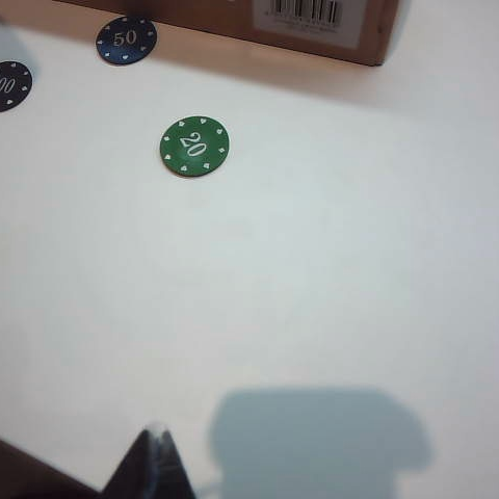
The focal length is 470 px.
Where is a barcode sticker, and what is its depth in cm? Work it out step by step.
Position in the image: (325, 21)
Edges: (255, 24), (362, 24)
Apparent span = 362 - 255 = 107 px
Physical span ≈ 6.0 cm
Depth = focal length × physical span / apparent span = 470 × 6.0 / 107 = 26.4 cm
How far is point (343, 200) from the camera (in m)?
0.238
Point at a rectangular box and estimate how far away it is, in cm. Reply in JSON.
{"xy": [349, 30], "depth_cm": 25.2}
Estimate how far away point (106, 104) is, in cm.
28.4
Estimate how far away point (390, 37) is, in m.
0.250
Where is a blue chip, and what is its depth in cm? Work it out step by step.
Position in the image: (125, 41)
Edges: (97, 41), (156, 41)
Apparent span = 156 - 97 = 59 px
Physical span ≈ 3.9 cm
Depth = focal length × physical span / apparent span = 470 × 3.9 / 59 = 31.1 cm
